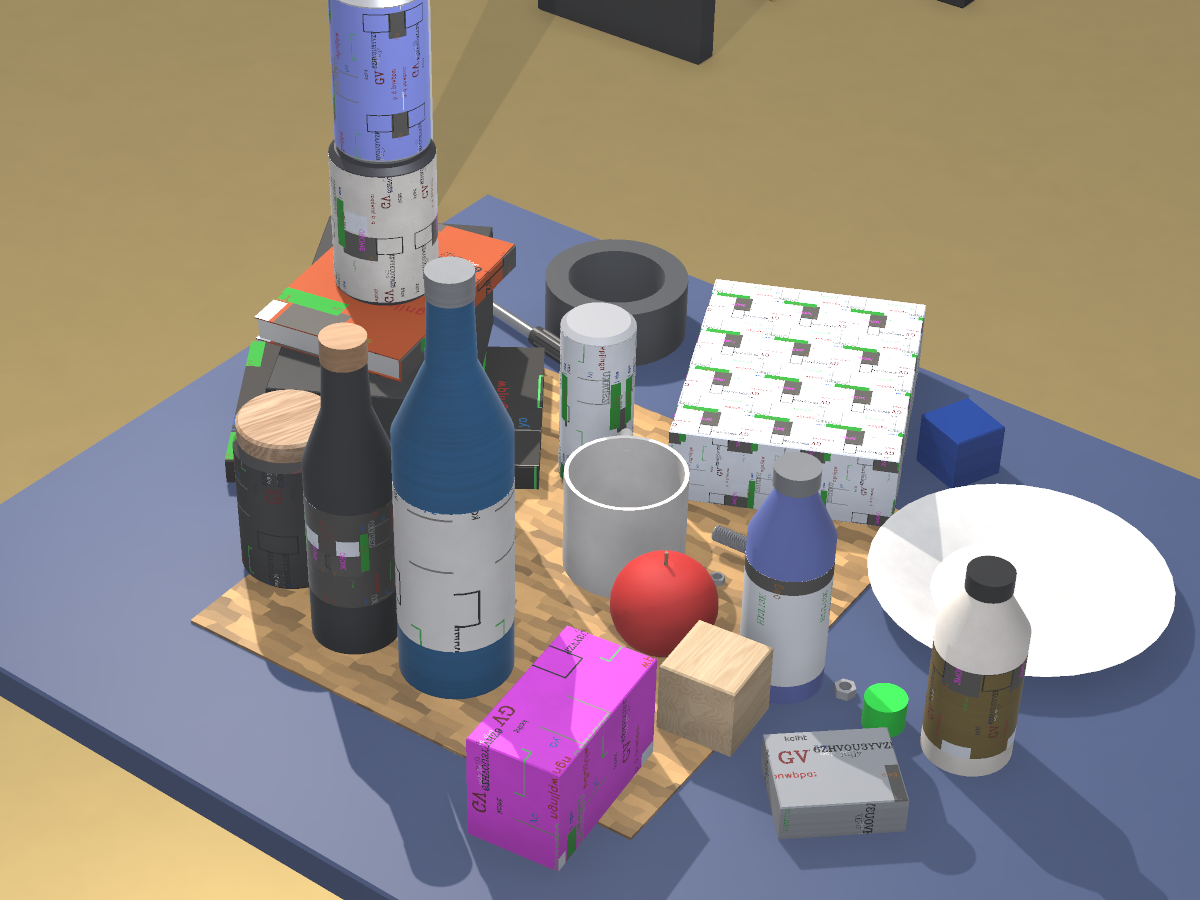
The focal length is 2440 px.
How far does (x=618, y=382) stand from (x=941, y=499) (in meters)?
0.245

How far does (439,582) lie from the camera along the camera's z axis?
151.7 centimetres

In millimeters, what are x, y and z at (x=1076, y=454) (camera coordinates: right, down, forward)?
(353, 3, 1809)

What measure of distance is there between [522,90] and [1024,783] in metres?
2.539

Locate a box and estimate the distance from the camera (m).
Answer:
(834, 783), 1.482 m

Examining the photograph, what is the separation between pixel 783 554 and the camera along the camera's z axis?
150.6cm

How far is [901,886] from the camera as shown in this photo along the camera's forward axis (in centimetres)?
145.1

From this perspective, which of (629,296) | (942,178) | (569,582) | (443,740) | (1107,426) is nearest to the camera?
(443,740)

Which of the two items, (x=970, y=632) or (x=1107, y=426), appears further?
(x=1107, y=426)

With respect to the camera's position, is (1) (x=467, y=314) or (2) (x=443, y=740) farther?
(2) (x=443, y=740)

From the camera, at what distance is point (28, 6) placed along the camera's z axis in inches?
161.98

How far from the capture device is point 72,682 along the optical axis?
1.582m

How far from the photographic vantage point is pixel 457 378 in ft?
4.765

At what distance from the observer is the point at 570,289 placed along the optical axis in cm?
188.9

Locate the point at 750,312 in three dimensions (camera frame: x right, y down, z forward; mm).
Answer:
(114, -104, 1843)

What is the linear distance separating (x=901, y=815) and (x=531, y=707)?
23.5 cm

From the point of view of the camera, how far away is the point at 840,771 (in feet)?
4.891

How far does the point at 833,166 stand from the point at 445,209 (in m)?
0.603

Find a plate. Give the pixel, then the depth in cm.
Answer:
(1058, 558), 170.1 cm
